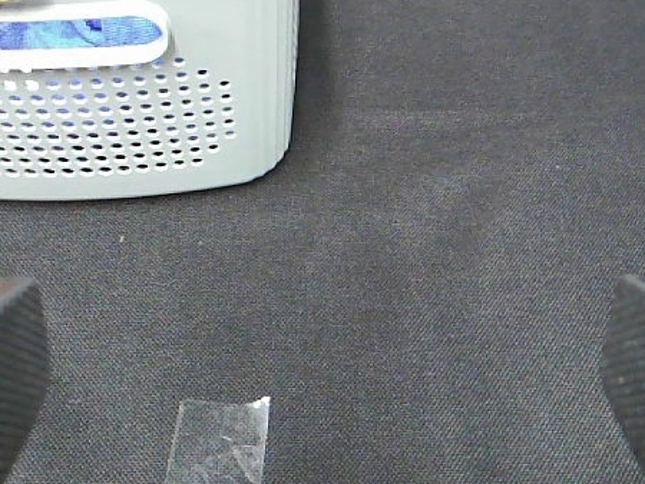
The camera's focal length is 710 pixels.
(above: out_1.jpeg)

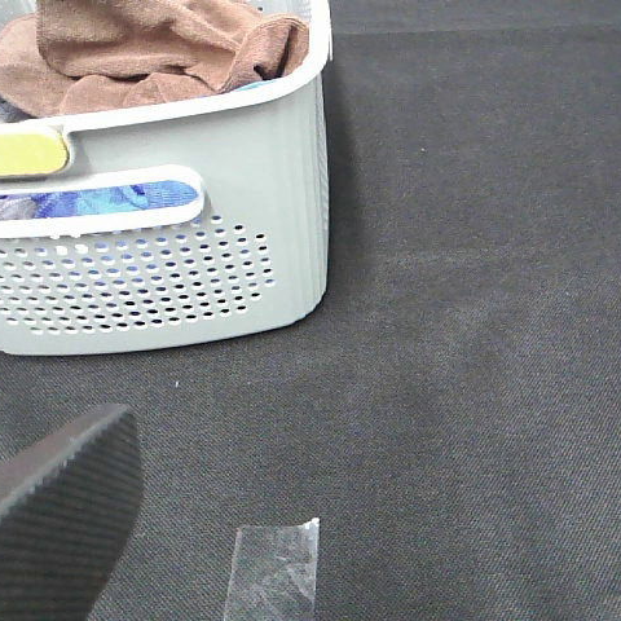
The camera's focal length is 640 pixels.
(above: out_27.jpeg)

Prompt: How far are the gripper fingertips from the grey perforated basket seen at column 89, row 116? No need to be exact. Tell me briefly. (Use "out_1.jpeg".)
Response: 28 cm.

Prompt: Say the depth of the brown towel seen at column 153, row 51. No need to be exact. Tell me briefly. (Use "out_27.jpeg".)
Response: The camera is 46 cm from the brown towel seen at column 153, row 51.

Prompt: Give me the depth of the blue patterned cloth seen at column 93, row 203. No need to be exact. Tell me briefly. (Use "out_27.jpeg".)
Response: Around 34 cm.

